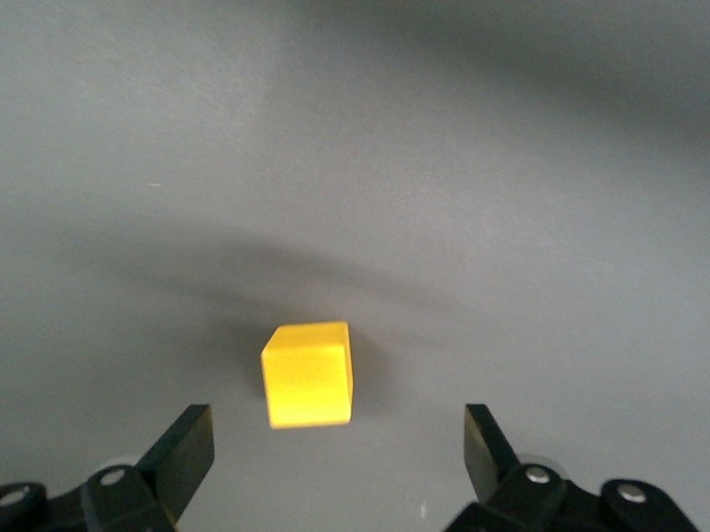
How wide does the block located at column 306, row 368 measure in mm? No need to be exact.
52
